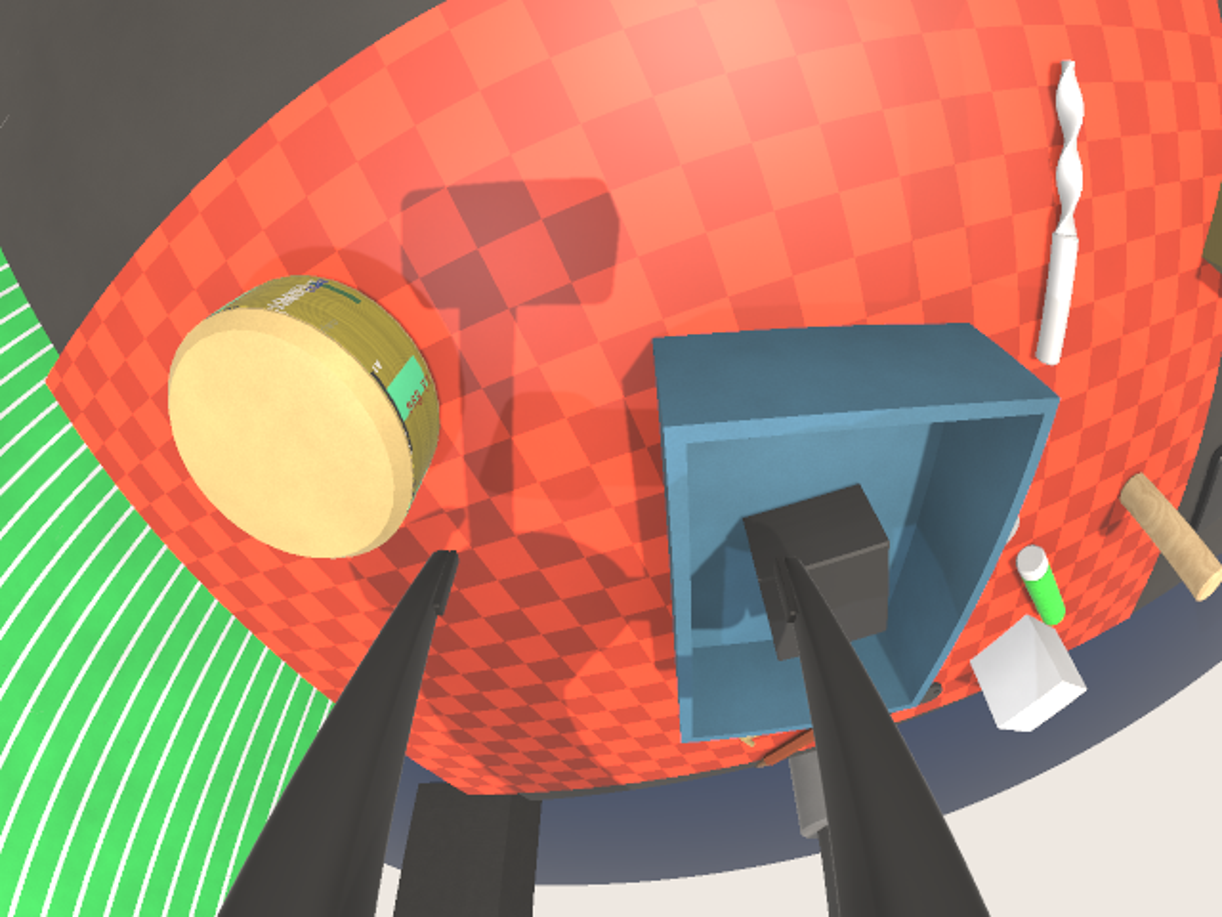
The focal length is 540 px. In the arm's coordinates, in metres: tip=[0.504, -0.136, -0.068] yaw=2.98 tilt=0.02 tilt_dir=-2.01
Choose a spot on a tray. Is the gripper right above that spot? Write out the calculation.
Tray: pixel (904, 472)
Going straight down, the gripper lands at: (617, 493)
Gap right in the image ~ 0.099 m
Gap up in the image ~ 0.012 m
Image right, in the arm's axes = (cos(yaw), sin(yaw)) = (cos(2.98), sin(2.98)) = (-0.987, 0.161)
Image up, in the arm's axes = (-sin(yaw), cos(yaw)) = (-0.161, -0.987)
Move = gap right * image right + gap up * image up = 0.099 * (-0.987, 0.161) + 0.012 * (-0.161, -0.987) = (-0.100, 0.004) m
Goal = tip + move = (0.504, -0.136) + (-0.100, 0.004) = (0.404, -0.132) m
Distance to move = sqrt((-0.100)**2 + 0.004**2) = 0.100 m
Lined up (within 0.02 m)? 0.100 >= 0.02, so no
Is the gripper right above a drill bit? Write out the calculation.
Drill bit: pixel (1064, 228)
Going straight down, the gripper lands at: (617, 493)
Gap right in the image ~ 0.134 m
Gap up in the image ~ 0.106 m
Image right, in the arm's axes = (cos(yaw), sin(yaw)) = (cos(2.98), sin(2.98)) = (-0.987, 0.161)
Image up, in the arm's axes = (-sin(yaw), cos(yaw)) = (-0.161, -0.987)
Move = gap right * image right + gap up * image up = 0.134 * (-0.987, 0.161) + 0.106 * (-0.161, -0.987) = (-0.149, -0.083) m
Goal = tip + move = (0.504, -0.136) + (-0.149, -0.083) = (0.355, -0.219) m
Distance to move = sqrt((-0.149)**2 + (-0.083)**2) = 0.171 m
Lined up (within 0.02 m)? 0.171 >= 0.02, so no
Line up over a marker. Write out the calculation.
Marker: pixel (1041, 583)
Going straight down, the gripper lands at: (617, 493)
Gap right in the image ~ 0.197 m
Gap up in the image ~ -0.042 m
Image right, in the arm's axes = (cos(yaw), sin(yaw)) = (cos(2.98), sin(2.98)) = (-0.987, 0.161)
Image up, in the arm's axes = (-sin(yaw), cos(yaw)) = (-0.161, -0.987)
Move = gap right * image right + gap up * image up = 0.197 * (-0.987, 0.161) + (-0.042) * (-0.161, -0.987) = (-0.188, 0.073) m
Goal = tip + move = (0.504, -0.136) + (-0.188, 0.073) = (0.316, -0.063) m
Distance to move = sqrt((-0.188)**2 + 0.073**2) = 0.202 m
Lined up already (within 0.02 m)? 0.202 >= 0.02, so no
